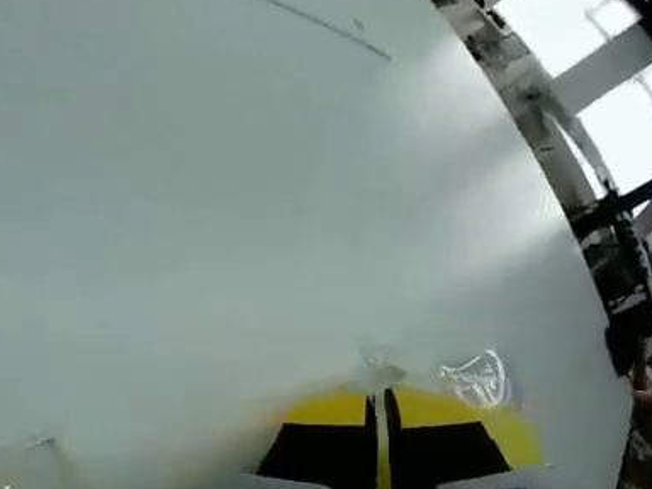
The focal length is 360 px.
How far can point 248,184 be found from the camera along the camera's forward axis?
0.154 meters

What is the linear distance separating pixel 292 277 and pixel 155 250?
57 mm

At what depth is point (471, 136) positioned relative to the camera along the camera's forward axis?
0.384 meters

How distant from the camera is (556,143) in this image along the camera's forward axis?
165.7cm

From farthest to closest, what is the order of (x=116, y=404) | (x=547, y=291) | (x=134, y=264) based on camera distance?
(x=547, y=291)
(x=134, y=264)
(x=116, y=404)

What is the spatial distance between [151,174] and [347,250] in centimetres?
9.6

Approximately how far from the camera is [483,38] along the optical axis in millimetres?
3688

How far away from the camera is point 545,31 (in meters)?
3.686

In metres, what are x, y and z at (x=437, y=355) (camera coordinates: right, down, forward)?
(0.058, 0.061, 0.180)

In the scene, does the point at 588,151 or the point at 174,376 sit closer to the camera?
the point at 174,376

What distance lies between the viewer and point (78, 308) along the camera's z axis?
0.091m

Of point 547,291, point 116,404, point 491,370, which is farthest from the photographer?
point 547,291

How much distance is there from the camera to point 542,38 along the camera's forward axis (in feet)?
12.265

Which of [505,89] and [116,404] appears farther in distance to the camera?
[505,89]

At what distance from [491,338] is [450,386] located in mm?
65

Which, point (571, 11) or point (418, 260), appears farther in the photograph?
point (571, 11)

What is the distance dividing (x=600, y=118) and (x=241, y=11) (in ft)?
16.077

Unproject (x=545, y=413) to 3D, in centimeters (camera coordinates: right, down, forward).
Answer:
(16.8, 14.0, 22.5)

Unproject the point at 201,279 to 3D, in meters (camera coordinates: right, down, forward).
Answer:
(-0.045, 0.013, 0.123)

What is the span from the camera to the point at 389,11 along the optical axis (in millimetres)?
434

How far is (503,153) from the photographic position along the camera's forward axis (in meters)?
0.450

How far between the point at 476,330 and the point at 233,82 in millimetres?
208

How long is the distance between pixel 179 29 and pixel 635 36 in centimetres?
548.8
